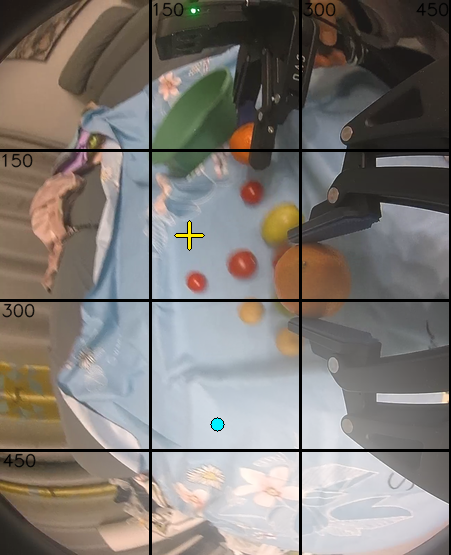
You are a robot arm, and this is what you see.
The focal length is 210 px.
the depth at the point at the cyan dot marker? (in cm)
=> 22 centimeters
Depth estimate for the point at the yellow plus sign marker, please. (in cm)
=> 32 centimeters
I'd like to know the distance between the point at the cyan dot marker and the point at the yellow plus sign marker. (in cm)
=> 27 centimeters
